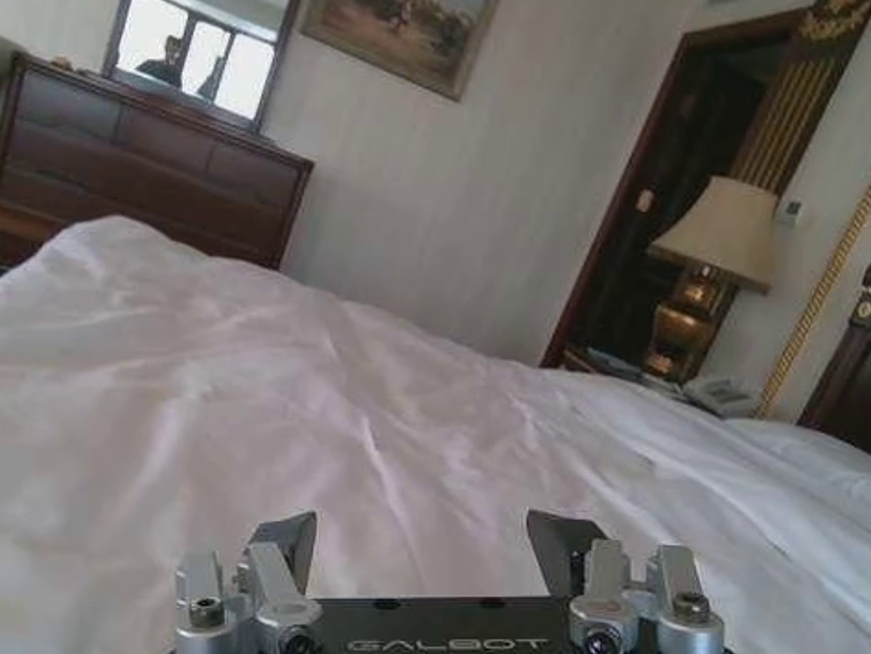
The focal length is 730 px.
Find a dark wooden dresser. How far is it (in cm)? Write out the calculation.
Location: (91, 146)
Edges: (2, 125), (295, 213)
Size in pixels = √((295 − 2)² + (213 − 125)²) = 306 px
Real size ≈ 112.7 cm
Depth = focal length × real size ÷ size in pixels = 730 × 112.7 ÷ 306 = 268.9 cm
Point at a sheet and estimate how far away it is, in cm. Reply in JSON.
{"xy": [135, 400], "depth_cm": 65.8}
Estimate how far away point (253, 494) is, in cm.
58.3
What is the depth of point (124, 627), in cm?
38.6
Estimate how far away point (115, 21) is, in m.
3.022
